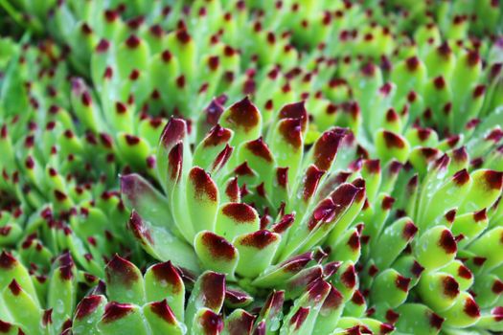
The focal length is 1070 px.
So how far is the dark red leaf tip near (x=218, y=246) from the houseleek rosette near (x=230, y=195)? I need it in cm.
approximately 1.6 centimetres
So how far is pixel (x=17, y=221) from pixel (x=102, y=84)? I need it in cm.
approximately 5.3 centimetres
So how far is pixel (x=272, y=211) from pixel (x=140, y=189)? I need it in cm.
approximately 3.6 centimetres
